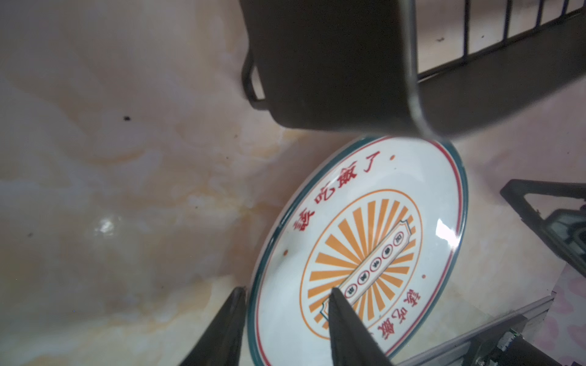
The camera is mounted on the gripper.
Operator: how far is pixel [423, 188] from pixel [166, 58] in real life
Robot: 7 inches
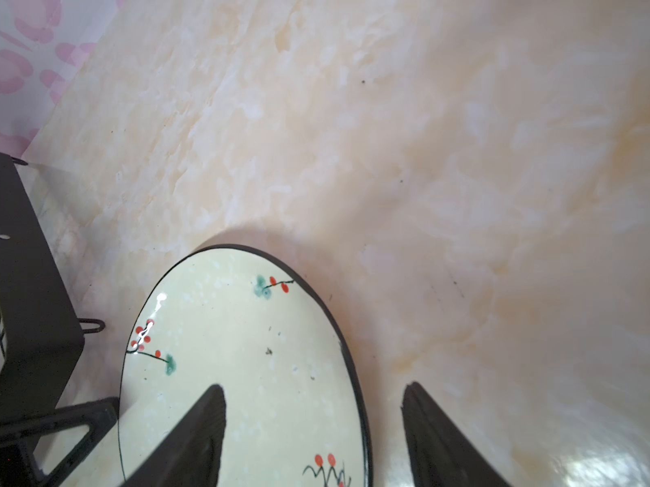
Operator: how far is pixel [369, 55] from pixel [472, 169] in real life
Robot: 4 inches
